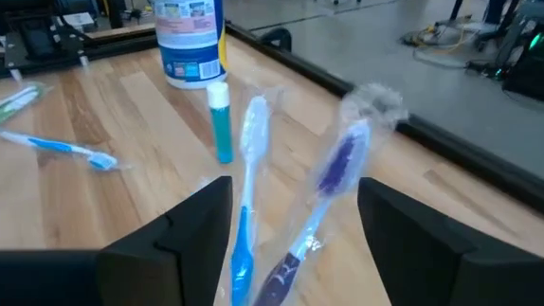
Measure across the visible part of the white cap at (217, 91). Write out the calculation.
Actual span: about 2.6 cm
Edges: (216, 82), (220, 108)
Apparent span = sqrt((220 - 216)^2 + (108 - 82)^2) = 26 px
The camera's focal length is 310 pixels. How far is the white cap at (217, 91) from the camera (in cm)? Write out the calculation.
Depth = focal length * actual span / apparent span = 310 * 2.6 / 26 = 31.0 cm
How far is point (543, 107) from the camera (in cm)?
219.1
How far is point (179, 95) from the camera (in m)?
0.488
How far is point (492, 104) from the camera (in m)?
2.224
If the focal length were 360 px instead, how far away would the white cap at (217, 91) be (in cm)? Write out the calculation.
Depth = focal length * actual span / apparent span = 360 * 2.6 / 26 = 36.0 cm
